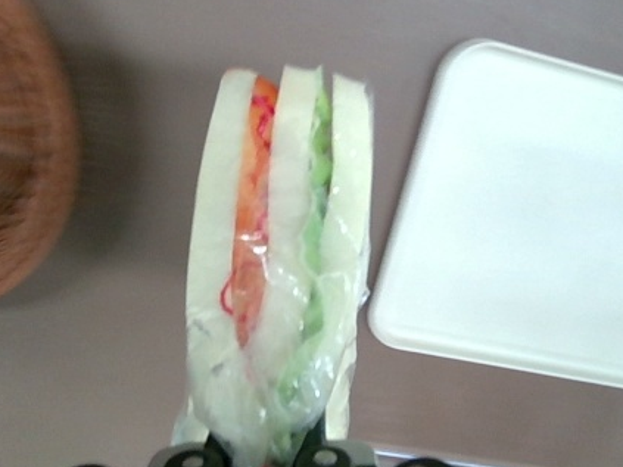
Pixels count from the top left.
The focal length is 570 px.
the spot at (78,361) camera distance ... 52 centimetres
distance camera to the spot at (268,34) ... 42 centimetres
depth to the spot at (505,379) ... 52 centimetres
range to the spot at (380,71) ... 43 centimetres
